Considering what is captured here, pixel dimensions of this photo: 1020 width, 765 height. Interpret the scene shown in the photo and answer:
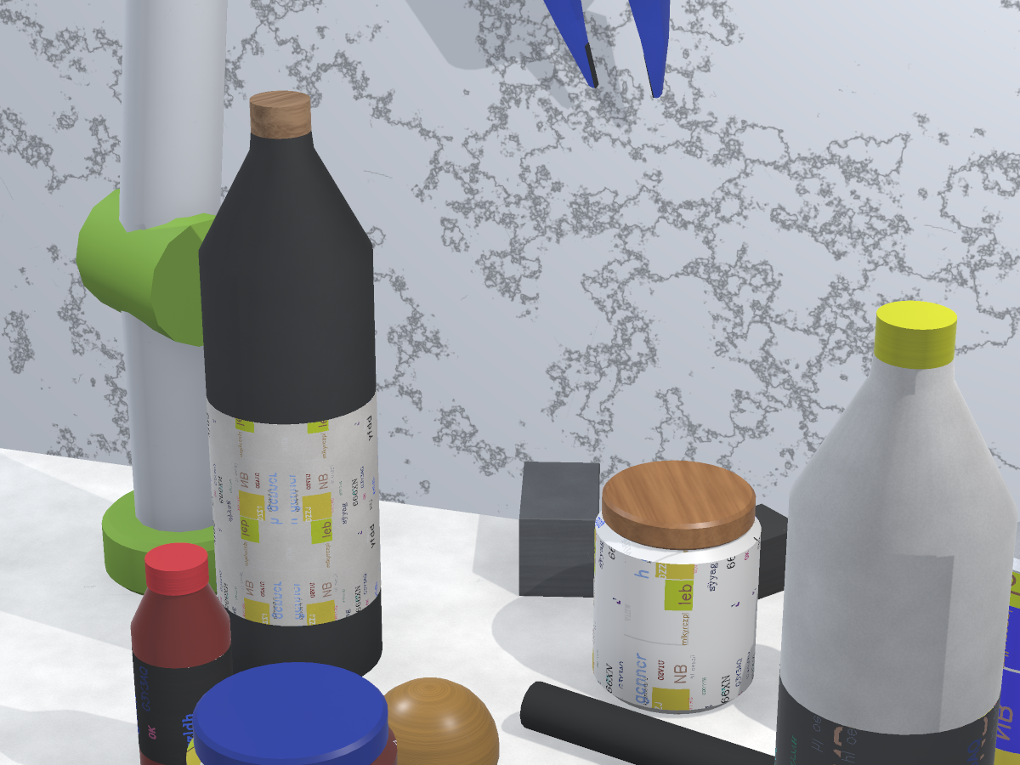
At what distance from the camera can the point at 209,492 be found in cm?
130.5

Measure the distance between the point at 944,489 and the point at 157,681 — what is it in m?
0.425

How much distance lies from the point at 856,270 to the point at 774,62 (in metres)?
0.148

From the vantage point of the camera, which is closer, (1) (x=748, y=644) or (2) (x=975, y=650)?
(2) (x=975, y=650)

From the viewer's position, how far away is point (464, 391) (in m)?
1.619

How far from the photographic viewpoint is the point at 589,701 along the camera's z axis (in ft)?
3.784

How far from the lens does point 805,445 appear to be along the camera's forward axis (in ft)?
5.106

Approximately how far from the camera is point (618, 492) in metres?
1.180

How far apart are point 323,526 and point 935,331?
42.5cm

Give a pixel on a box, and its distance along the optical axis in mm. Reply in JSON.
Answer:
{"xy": [558, 529], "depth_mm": 1291}

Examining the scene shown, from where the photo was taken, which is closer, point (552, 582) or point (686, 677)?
point (686, 677)

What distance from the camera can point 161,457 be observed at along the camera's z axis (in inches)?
50.74

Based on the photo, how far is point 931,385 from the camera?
0.856 metres

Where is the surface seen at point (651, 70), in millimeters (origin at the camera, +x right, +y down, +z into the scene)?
(88, -195, 1432)

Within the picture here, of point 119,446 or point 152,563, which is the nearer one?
point 152,563

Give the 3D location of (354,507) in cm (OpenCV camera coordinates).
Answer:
(-8.0, 6.5, 118.5)

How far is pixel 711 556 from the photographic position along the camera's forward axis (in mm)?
1153

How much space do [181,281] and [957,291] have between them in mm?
529
